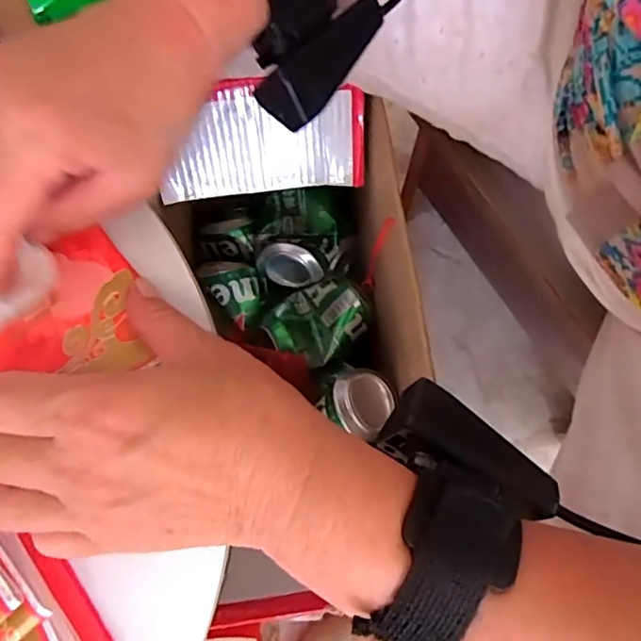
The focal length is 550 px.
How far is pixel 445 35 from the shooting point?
0.32 metres

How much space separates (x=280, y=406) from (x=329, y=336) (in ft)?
1.09

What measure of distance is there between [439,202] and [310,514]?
1.453ft

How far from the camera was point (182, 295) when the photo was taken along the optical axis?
0.25 m

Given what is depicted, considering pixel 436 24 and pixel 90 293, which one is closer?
pixel 90 293

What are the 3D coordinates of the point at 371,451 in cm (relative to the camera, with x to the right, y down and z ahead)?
(1.7, 4.4, 18.5)

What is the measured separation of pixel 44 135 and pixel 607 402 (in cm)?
31.1

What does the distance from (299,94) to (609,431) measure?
0.24m

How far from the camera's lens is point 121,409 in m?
0.18

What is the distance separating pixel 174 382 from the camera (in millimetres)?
185

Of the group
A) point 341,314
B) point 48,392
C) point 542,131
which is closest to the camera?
point 48,392

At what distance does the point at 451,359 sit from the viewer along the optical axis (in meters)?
0.66

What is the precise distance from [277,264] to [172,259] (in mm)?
290

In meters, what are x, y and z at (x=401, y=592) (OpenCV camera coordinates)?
(0.024, 0.082, 0.166)

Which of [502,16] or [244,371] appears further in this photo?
[502,16]

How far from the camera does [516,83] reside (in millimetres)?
336

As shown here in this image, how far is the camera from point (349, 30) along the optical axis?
26.0 centimetres

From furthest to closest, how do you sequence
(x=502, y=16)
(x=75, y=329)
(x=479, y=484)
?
(x=502, y=16) > (x=75, y=329) > (x=479, y=484)

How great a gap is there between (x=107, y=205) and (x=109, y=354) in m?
0.06

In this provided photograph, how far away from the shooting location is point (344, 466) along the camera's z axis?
0.18 meters

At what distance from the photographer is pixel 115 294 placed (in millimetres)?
243

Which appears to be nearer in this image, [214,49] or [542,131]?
[214,49]

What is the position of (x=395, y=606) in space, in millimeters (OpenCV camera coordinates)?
(23, 87, 168)
